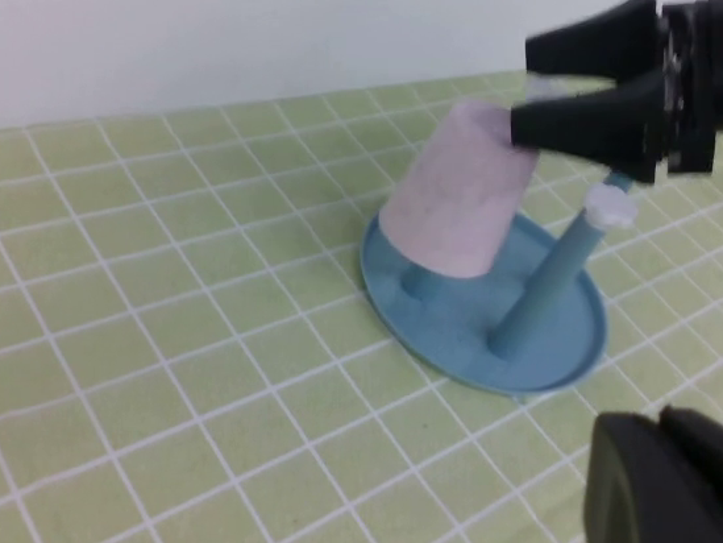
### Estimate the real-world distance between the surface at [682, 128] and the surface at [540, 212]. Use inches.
11.6 in or so.

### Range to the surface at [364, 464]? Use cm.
I'd estimate 44.6 cm.

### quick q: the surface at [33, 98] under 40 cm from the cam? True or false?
false

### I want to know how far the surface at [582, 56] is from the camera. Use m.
About 0.428 m from the camera.

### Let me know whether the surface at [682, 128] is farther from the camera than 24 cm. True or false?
true

